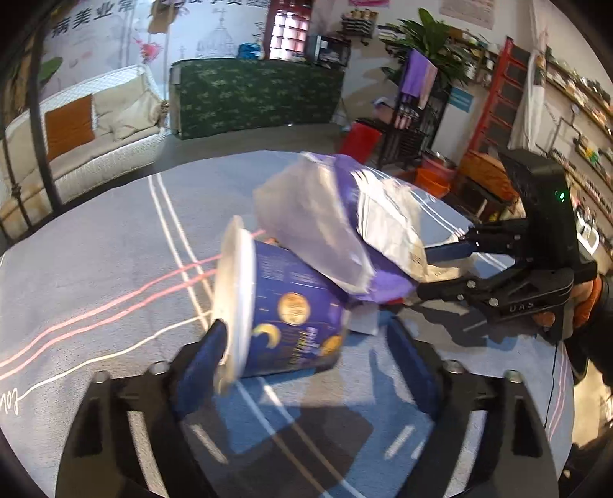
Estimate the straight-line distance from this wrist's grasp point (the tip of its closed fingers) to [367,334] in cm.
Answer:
6.1

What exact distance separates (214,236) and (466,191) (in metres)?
2.21

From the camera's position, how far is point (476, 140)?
1469 mm

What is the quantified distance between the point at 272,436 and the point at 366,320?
100mm

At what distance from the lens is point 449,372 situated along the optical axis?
0.211 ft

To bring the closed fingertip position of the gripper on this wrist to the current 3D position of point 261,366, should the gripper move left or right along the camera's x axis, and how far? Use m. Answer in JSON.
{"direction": "left", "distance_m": 0.021}

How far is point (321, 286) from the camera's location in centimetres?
11.6

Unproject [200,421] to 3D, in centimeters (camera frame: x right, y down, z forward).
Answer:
(-6.3, 9.6, 10.3)

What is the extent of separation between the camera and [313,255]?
0.12 meters

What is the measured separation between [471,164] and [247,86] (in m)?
1.97

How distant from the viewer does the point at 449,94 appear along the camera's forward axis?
154.8cm

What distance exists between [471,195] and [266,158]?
205.5 cm

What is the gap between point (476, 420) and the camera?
0.358 ft

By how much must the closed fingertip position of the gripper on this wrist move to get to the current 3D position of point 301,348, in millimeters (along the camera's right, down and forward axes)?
(-3, 9, -24)

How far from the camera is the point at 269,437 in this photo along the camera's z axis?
0.10m

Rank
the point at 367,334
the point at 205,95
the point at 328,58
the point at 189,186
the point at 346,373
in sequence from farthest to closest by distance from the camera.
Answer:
the point at 328,58 > the point at 205,95 > the point at 189,186 > the point at 367,334 > the point at 346,373

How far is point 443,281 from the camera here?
0.16 meters

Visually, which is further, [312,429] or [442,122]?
[442,122]

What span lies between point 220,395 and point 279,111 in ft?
8.23

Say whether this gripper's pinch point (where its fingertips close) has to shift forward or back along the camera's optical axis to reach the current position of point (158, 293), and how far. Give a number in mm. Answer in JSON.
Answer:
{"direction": "forward", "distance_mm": 27}

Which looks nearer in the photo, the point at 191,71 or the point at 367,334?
the point at 367,334

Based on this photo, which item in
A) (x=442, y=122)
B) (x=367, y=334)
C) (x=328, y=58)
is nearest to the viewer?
(x=367, y=334)

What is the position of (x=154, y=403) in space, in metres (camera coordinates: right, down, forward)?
(-0.047, 0.044, 0.050)

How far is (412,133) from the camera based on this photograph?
1.75 meters

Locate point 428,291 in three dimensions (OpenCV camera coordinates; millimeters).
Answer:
(92, 26, 162)

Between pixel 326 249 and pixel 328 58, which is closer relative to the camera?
pixel 326 249

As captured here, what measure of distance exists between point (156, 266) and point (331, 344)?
0.522 ft
